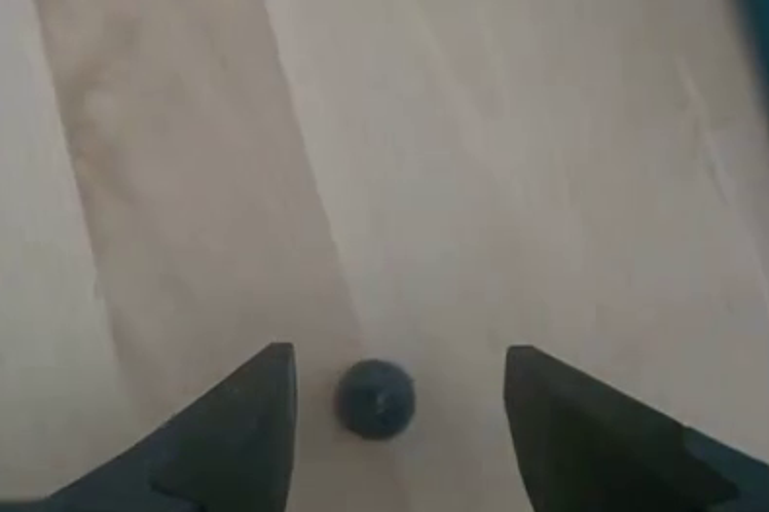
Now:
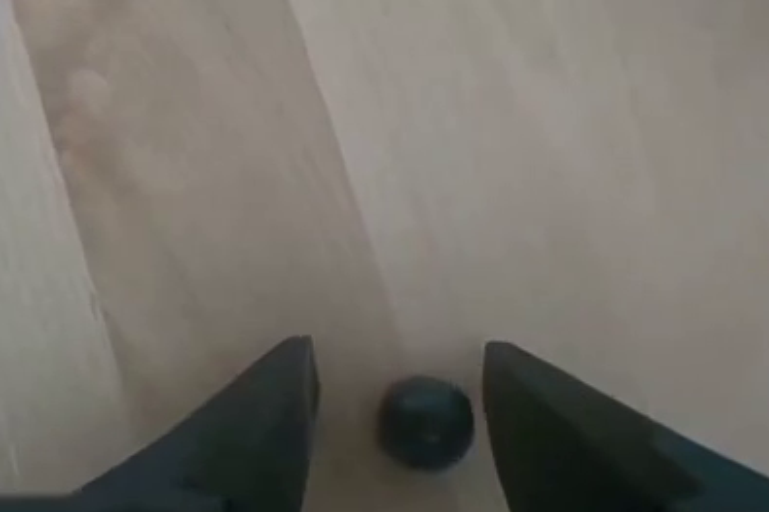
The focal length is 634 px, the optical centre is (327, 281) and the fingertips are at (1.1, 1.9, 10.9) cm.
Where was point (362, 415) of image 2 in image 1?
[324, 393]
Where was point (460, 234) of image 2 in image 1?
[412, 247]
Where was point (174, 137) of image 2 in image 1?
[172, 153]
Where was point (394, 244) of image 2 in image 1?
[357, 254]
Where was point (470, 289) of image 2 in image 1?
[418, 292]
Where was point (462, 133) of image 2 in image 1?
[417, 165]
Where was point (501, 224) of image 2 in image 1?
[446, 241]
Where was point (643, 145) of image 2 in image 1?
[566, 181]
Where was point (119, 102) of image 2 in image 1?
[128, 121]
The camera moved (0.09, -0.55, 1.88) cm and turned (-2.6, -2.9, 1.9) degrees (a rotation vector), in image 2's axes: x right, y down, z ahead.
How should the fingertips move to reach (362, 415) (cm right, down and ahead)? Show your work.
Match in image 1: (324, 393)
Lens distortion: small
Corrected for the turn = (324, 393) rotated by (2.6, 2.9, -1.9) degrees = (359, 363)
Parallax in y = 363 - 415 = -52 px
Pixels from centre = 363 - 281 = 82 px
Depth = (focal length * move down - pixels from centre * move ahead) / parallax = (634 * (-0.55) - 82 * 1.88) / (-52) = (-348.7 - 154.16) / (-52) = -502.86 / (-52) = 9.7 cm
Right of the camera = (x - centre x) * depth / focal length = (362 - 327) * 9.7 / 634 = 0.5 cm
Down from the camera = (y - centre y) * depth / focal length = (415 - 281) * 9.7 / 634 = 2.1 cm
From the fingertips = (right, down, depth) - fingertips = (0.5, 2.1, 9.7) - (1.1, 1.9, 10.9) = (-0.6, 0.2, -1.2) cm
Is that point where the fingertips would close? yes
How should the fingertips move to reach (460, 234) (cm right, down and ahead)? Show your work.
Match in image 1: (412, 247)
Lens distortion: small
Corrected for the turn = (412, 247) rotated by (2.6, 2.9, -1.9) degrees = (444, 214)
Parallax in y = 214 - 234 = -20 px
Pixels from centre = 214 - 281 = -67 px
Depth = (focal length * move down - pixels from centre * move ahead) / parallax = (634 * (-0.55) - (-67) * 1.88) / (-20) = (-348.7 - (-125.96)) / (-20) = -222.74 / (-20) = 11.1 cm
Right of the camera = (x - centre x) * depth / focal length = (460 - 327) * 11.1 / 634 = 2.3 cm
Down from the camera = (y - centre y) * depth / focal length = (234 - 281) * 11.1 / 634 = -0.8 cm
From the fingertips = (right, down, depth) - fingertips = (2.3, -0.8, 11.1) - (1.1, 1.9, 10.9) = (1.2, -2.7, 0.2) cm
Is that point where the fingertips would close? no
